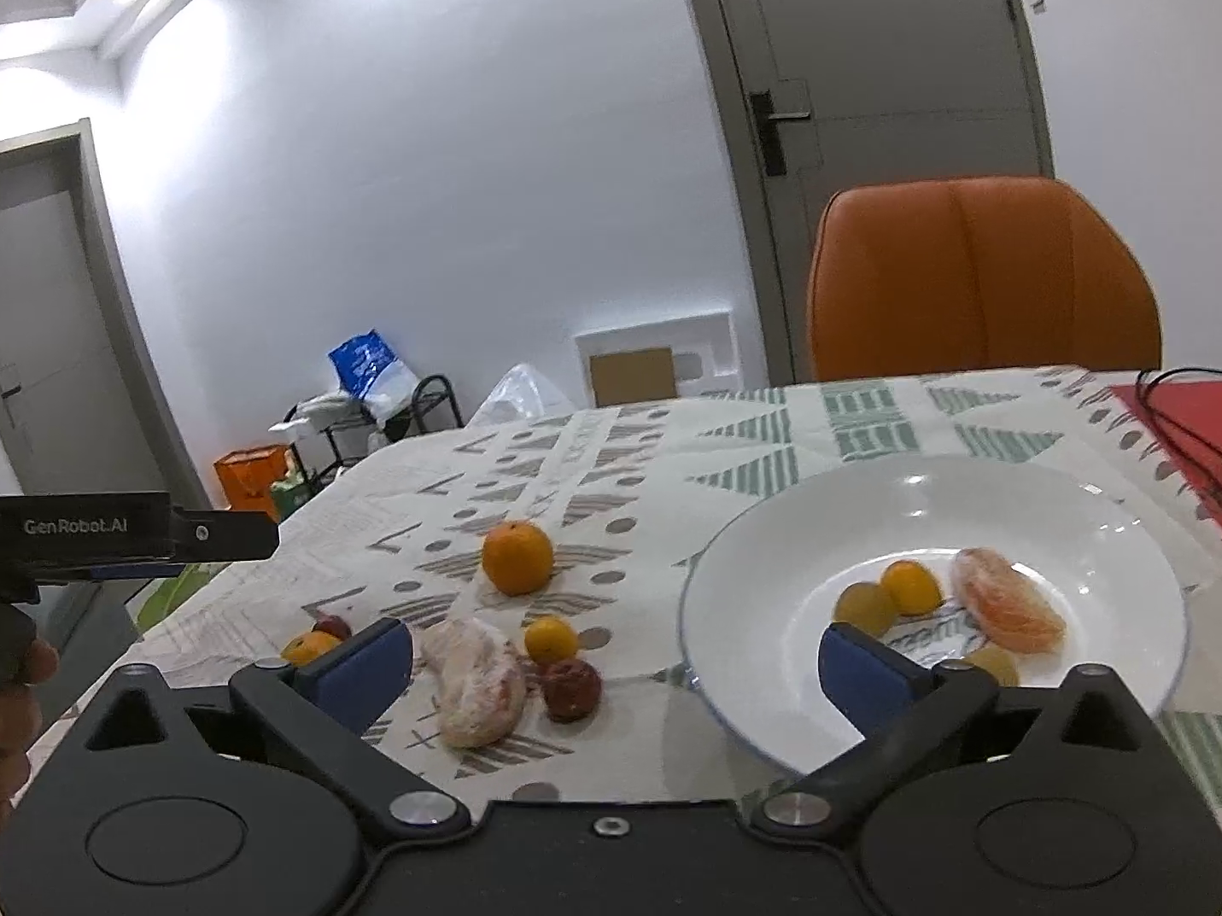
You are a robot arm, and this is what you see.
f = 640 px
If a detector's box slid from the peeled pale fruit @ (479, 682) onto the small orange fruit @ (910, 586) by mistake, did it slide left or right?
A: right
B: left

A: right

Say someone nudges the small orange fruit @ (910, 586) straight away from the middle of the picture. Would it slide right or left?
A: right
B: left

A: right

